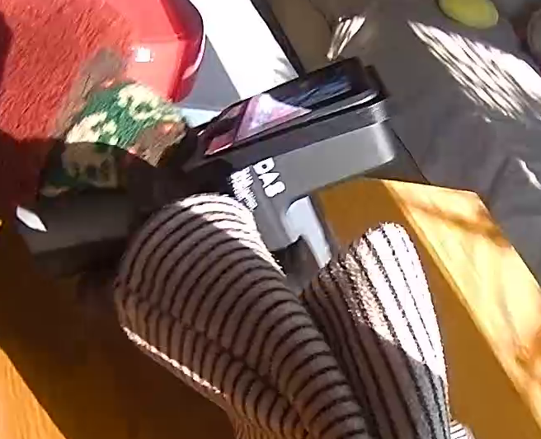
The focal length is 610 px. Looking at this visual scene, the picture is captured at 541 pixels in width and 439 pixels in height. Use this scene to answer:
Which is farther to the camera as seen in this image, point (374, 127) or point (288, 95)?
point (288, 95)

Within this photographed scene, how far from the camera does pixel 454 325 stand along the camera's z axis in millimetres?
481

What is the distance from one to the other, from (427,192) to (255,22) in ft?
1.83

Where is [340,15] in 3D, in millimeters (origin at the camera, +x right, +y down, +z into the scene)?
(166, -548, 1577)

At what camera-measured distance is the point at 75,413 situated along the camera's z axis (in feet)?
1.00

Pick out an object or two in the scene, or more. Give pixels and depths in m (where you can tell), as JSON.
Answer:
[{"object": "grey sofa", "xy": [461, 119], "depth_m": 1.168}, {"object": "red bowl", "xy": [148, 21]}, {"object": "table", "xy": [32, 416], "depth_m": 0.293}, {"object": "striped garment", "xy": [296, 350]}]

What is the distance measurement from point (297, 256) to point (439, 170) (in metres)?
1.01

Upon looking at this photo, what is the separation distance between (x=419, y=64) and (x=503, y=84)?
0.19 m

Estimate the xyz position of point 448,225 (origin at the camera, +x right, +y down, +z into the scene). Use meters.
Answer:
(0.174, 0.004, 0.591)

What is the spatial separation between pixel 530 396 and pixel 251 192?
334 mm

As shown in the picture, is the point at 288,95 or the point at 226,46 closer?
the point at 288,95

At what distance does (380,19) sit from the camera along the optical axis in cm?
144.2

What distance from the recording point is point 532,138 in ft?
3.66

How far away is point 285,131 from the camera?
0.782 feet

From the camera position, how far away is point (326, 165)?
245 mm

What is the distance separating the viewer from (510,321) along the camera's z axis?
518 mm

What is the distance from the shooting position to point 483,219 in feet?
2.06
